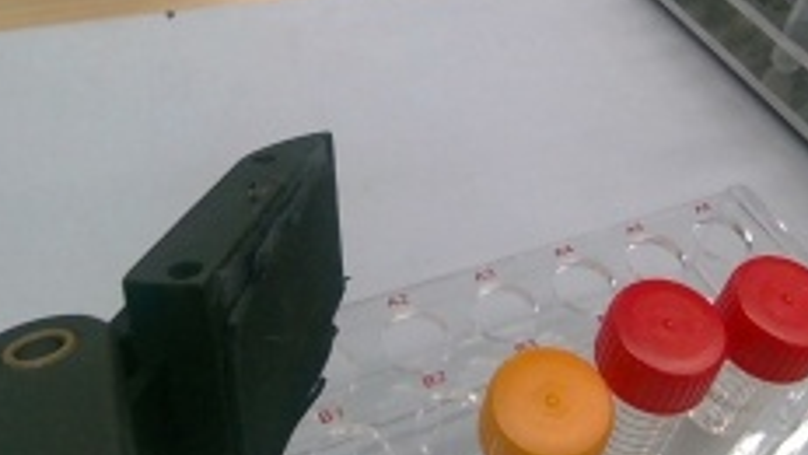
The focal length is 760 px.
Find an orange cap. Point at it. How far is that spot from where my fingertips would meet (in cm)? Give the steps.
Where the fingertips would meet: at (586, 214), depth ≈ 11.2 cm
Orange cap: at (547, 421), depth ≈ 11.7 cm
Forward = object depth − fingertip depth = 11.7 − 11.2 = 0.5 cm
Right of the fingertips ≈ -0.6 cm
Down from the fingertips ≈ 3.2 cm
Distance = √(forward² + right² + down²) = √(0.5² + (-0.6)² + 3.2²) = 3.3 cm
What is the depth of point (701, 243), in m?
0.220
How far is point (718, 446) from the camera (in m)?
0.157
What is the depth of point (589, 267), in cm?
20.7
